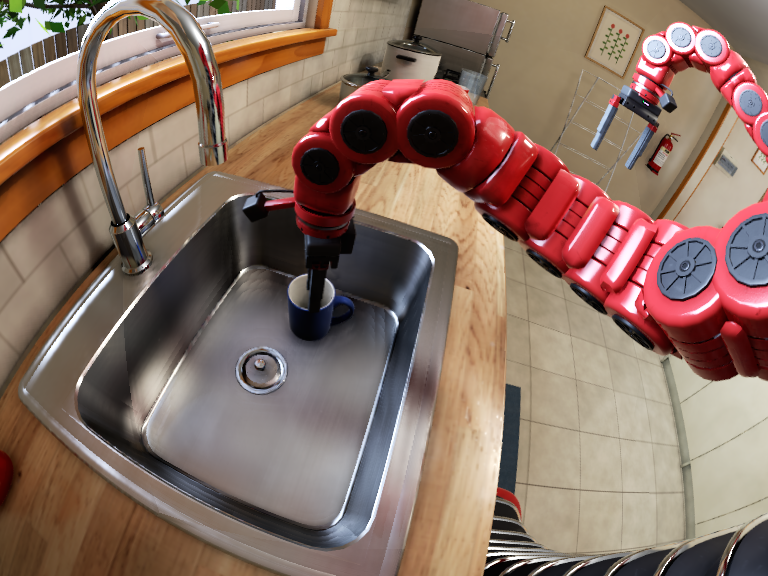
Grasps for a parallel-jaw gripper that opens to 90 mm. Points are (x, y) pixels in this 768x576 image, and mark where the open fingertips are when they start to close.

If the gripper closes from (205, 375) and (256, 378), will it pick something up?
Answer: No

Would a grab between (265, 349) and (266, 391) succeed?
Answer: Yes

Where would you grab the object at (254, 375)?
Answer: [[235, 367], [287, 371]]

